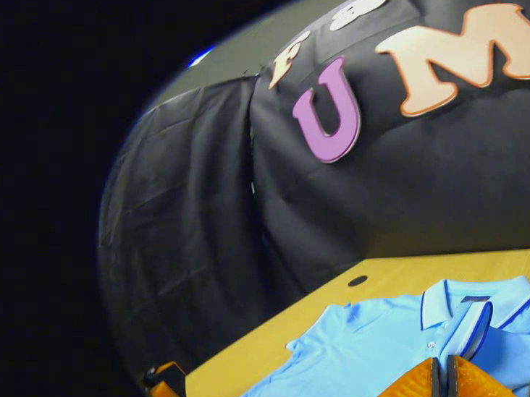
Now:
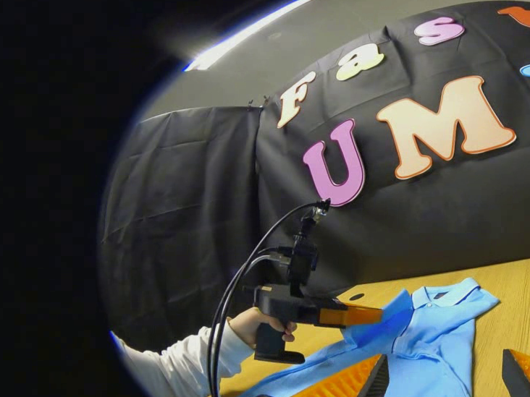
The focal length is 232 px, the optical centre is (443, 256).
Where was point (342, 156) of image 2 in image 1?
[332, 100]
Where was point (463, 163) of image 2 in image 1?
[508, 92]
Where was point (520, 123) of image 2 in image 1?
out of view
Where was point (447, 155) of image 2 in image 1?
[482, 80]
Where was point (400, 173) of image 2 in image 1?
[408, 109]
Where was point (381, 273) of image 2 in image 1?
[393, 248]
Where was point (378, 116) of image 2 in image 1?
[377, 48]
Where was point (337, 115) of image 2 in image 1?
[328, 59]
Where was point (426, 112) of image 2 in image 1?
[444, 35]
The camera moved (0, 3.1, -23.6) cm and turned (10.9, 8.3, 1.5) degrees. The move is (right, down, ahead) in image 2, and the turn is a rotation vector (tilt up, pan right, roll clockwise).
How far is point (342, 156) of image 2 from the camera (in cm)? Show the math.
In image 1: (332, 100)
Lens distortion: too large to triangulate
Depth by eye ≈ 67.2 cm
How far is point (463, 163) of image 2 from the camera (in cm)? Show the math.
In image 1: (508, 92)
Lens distortion: too large to triangulate
Depth by eye ≈ 59.1 cm
